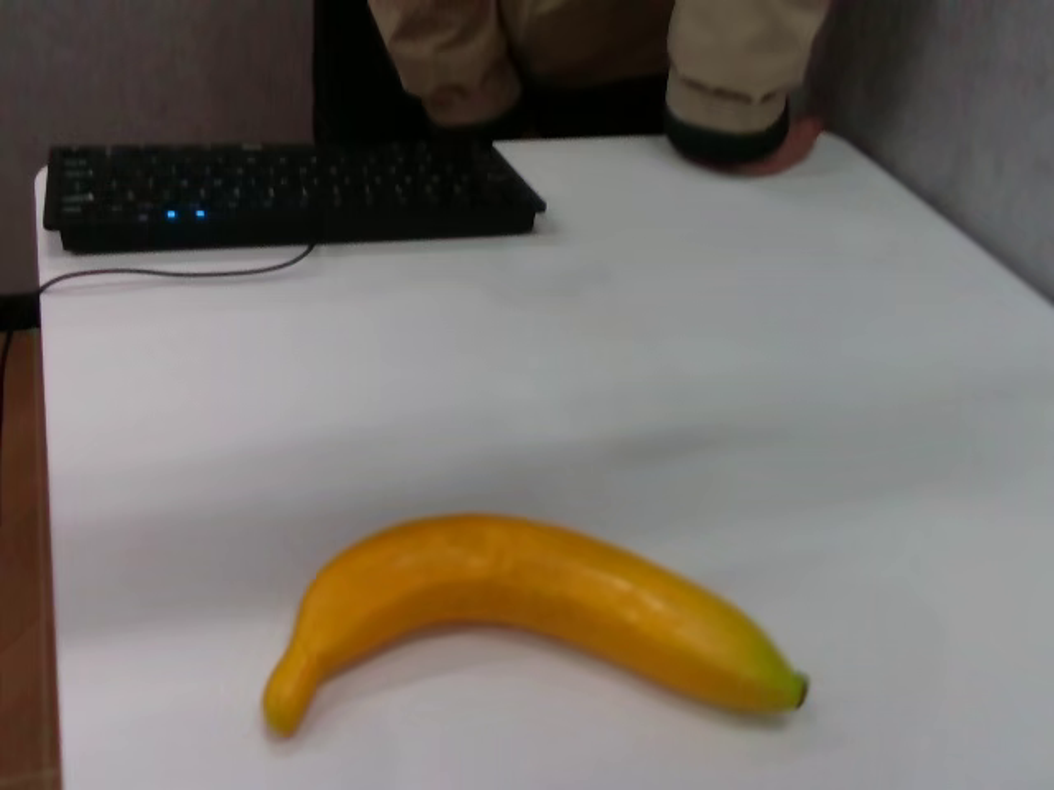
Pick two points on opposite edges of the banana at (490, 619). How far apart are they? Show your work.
True size: about 16.0 cm
Edges: (295, 628), (735, 608)
Size in pixels = sqrt((735 - 295)^2 + (628 - 608)^2) = 440 px
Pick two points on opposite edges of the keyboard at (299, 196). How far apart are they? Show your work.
True size: about 27.5 cm
Edges: (46, 200), (535, 193)
Size in pixels = sqrt((535 - 46)^2 + (200 - 193)^2) = 489 px
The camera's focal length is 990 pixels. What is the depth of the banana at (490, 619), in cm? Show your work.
Distance from the camera = focal length * true size / size in pixels = 990 * 16.0 / 440 = 36.0 cm
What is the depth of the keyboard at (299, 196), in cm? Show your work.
Distance from the camera = focal length * true size / size in pixels = 990 * 27.5 / 489 = 55.7 cm
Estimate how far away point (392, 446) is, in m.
0.46
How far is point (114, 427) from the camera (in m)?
0.44
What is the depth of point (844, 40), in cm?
80.1
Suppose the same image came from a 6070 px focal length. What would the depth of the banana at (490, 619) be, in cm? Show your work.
Distance from the camera = focal length * true size / size in pixels = 6070 * 16.0 / 440 = 220.7 cm
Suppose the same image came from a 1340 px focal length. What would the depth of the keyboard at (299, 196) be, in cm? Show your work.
Distance from the camera = focal length * true size / size in pixels = 1340 * 27.5 / 489 = 75.4 cm
